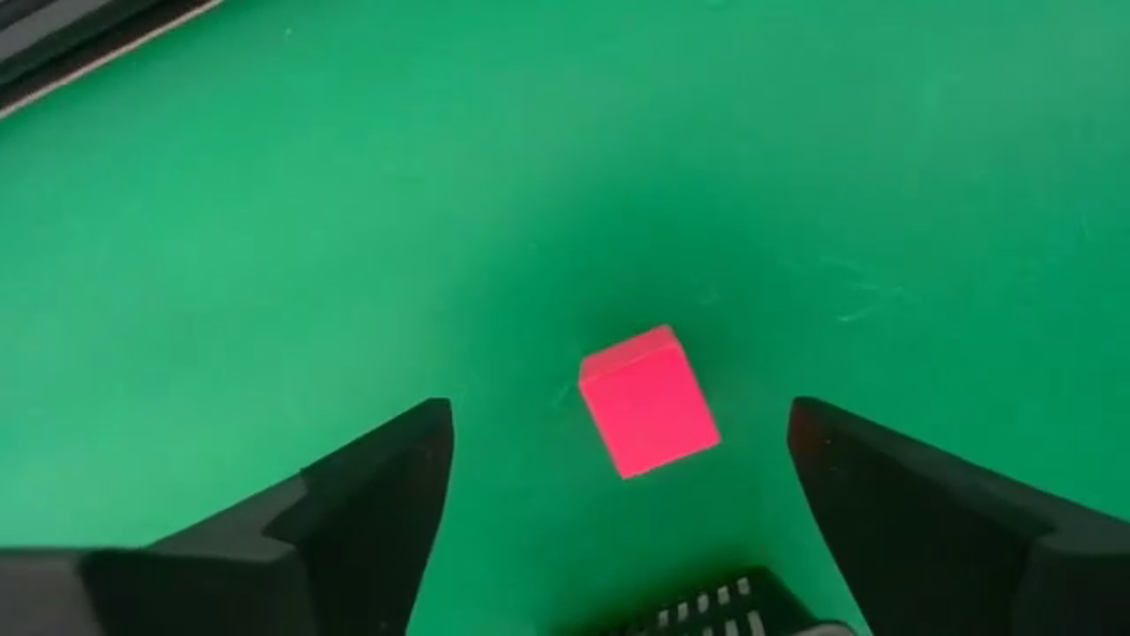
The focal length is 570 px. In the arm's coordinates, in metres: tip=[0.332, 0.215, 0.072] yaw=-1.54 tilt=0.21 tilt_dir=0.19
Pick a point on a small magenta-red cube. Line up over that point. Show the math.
Small magenta-red cube: pixel (648, 401)
Going straight down, the gripper lands at: (613, 371)
Gap right in the picture ≈ 0.010 m
Gap up in the picture ≈ -0.008 m
Picture right, in the arm's axes = (cos(yaw), sin(yaw)) = (cos(-1.54), sin(-1.54)) = (0.031, -1.000)
Picture up, in the arm's axes = (-sin(yaw), cos(yaw)) = (1.000, 0.031)
Move = gap right × picture right + gap up × picture up = 0.010 × (0.031, -1.000) + (-0.008) × (1.000, 0.031) = (-0.008, -0.010) m
New position = tip + move = (0.332, 0.215) + (-0.008, -0.010) = (0.324, 0.205) m
Length of the move = √((-0.008)² + (-0.010)²) = 0.013 m
Lined up before the move (within 0.02 m)? 0.013 < 0.02, so yes
